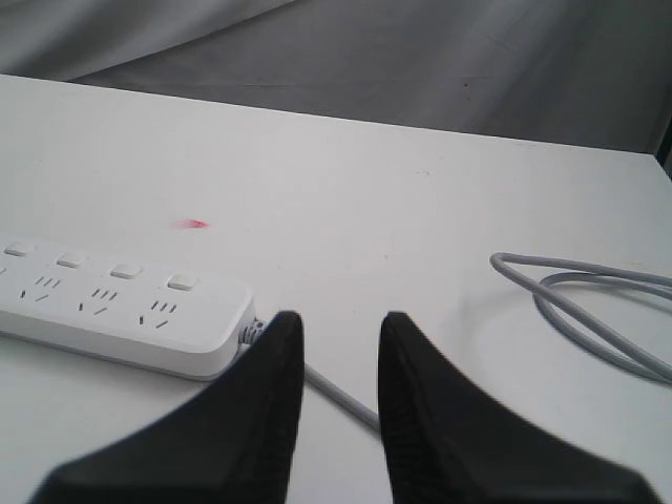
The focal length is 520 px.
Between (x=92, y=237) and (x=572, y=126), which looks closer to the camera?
(x=92, y=237)

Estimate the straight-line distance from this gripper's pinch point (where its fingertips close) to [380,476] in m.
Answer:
0.19

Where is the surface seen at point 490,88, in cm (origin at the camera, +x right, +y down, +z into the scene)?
(35.2, -31.9, 117.4)

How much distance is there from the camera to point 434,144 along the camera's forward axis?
2.066ft

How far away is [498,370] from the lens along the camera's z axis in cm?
34.3

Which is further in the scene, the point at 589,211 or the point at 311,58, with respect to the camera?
the point at 311,58

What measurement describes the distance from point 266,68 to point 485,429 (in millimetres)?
1243

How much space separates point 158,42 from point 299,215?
0.94 m

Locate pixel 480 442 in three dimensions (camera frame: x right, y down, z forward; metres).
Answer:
(0.018, 0.026, 0.065)

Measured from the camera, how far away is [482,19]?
110.0cm

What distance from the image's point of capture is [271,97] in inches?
49.83

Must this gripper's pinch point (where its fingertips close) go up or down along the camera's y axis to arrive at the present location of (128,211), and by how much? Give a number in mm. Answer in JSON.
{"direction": "up", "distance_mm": 50}

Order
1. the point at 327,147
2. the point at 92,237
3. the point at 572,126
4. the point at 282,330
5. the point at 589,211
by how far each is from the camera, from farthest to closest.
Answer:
the point at 572,126 → the point at 327,147 → the point at 589,211 → the point at 92,237 → the point at 282,330

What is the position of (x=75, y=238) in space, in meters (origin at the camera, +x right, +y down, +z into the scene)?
(-0.215, 0.007, 0.432)

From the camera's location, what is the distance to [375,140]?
63.1 centimetres

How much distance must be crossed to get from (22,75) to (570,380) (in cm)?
139.4

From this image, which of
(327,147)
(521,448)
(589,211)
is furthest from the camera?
(327,147)

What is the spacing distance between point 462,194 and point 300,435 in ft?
1.05

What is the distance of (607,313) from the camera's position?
39.6 centimetres

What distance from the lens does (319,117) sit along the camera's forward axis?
0.68 metres

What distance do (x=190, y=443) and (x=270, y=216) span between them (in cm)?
41.8

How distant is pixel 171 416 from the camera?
72mm

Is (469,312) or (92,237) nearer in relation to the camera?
(469,312)

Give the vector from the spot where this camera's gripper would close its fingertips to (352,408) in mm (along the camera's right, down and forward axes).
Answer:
(9, 73, 190)

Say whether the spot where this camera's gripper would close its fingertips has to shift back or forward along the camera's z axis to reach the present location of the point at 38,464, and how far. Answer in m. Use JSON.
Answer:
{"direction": "forward", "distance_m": 0.151}

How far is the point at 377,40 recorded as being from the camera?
1.16 m

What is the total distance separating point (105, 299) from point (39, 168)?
27.0 cm
